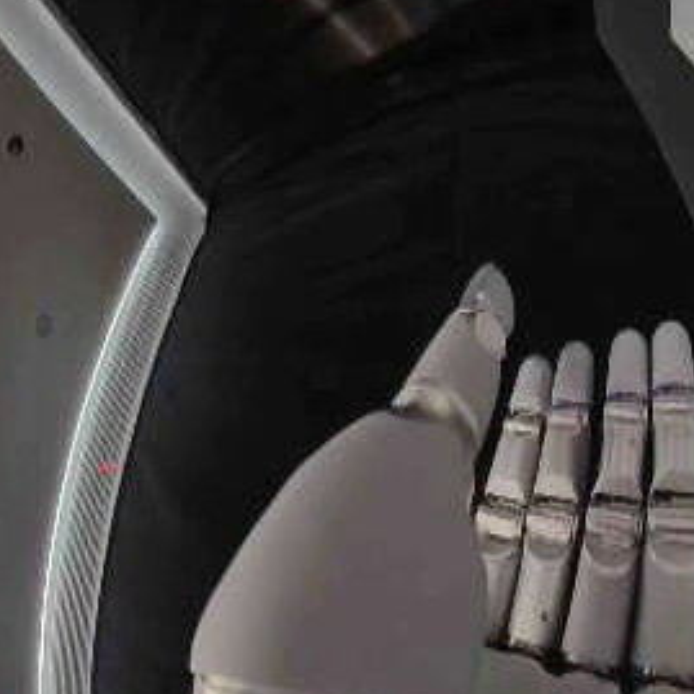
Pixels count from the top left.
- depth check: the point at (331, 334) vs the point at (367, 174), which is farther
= point at (367, 174)
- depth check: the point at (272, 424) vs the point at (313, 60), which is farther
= point at (313, 60)
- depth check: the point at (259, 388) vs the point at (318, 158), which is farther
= point at (318, 158)
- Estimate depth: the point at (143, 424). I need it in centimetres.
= 131.2
